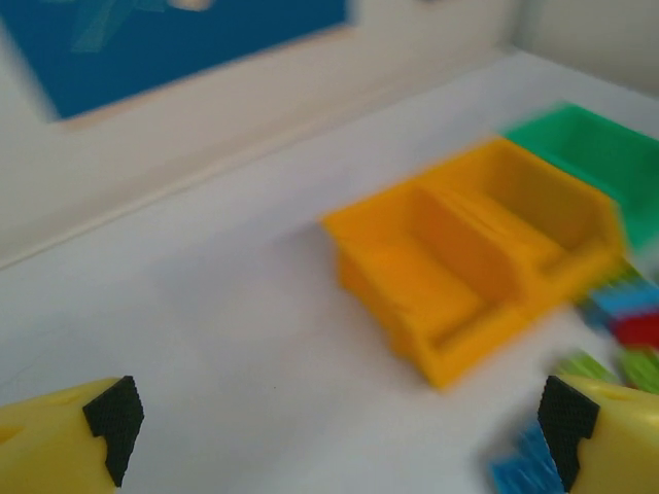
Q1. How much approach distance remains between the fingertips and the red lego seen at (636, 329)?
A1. 0.213 metres

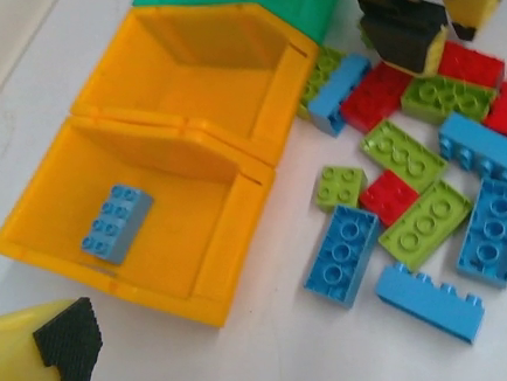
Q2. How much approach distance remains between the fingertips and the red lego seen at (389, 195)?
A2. 0.212 metres

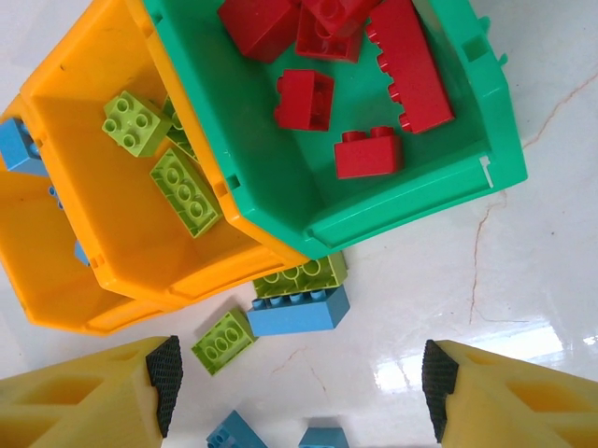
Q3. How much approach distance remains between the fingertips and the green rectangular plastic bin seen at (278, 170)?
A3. 0.128 metres

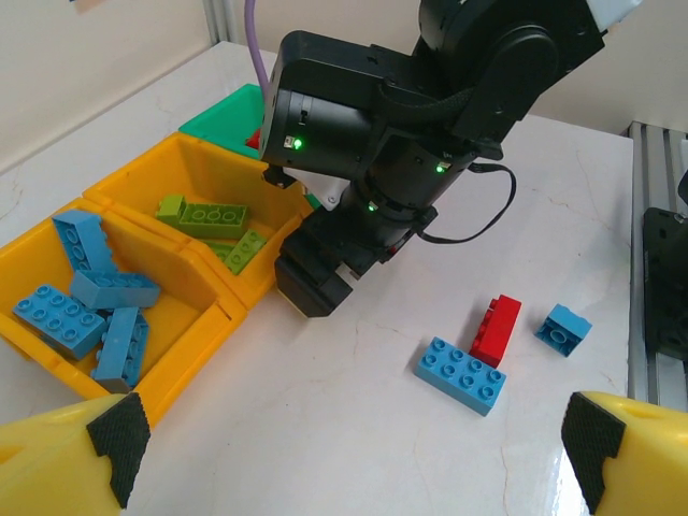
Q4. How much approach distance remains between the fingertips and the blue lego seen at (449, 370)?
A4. 0.189 metres

